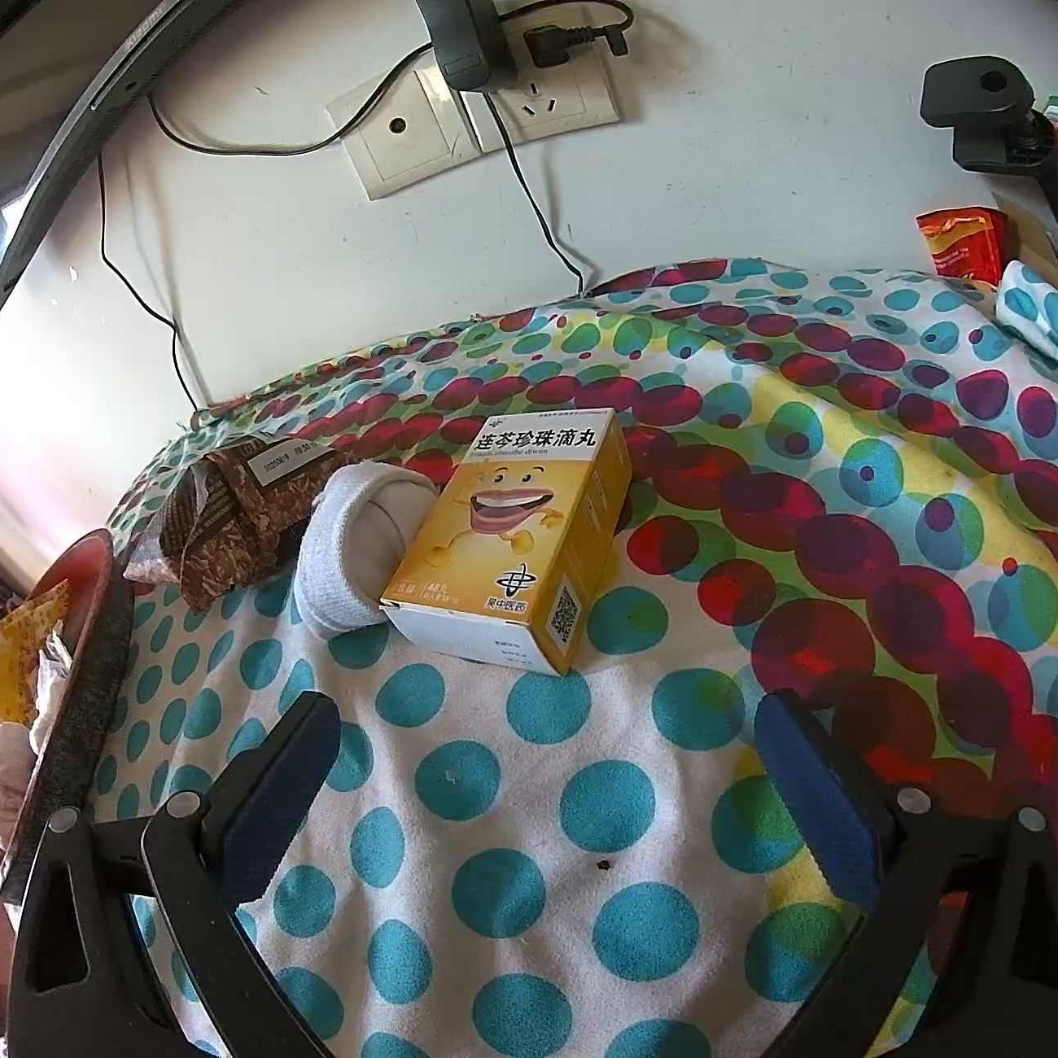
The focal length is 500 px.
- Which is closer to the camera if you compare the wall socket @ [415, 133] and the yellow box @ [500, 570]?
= yellow box
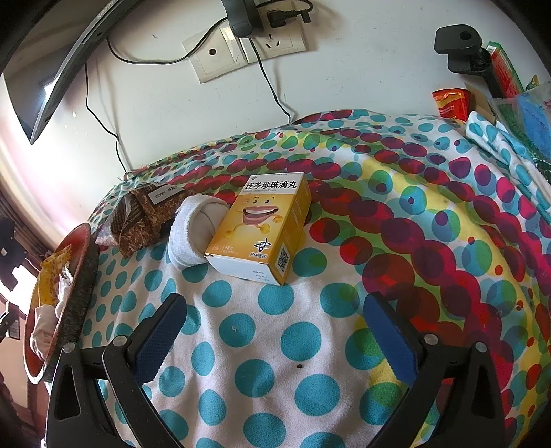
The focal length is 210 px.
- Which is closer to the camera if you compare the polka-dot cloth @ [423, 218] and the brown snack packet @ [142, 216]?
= polka-dot cloth
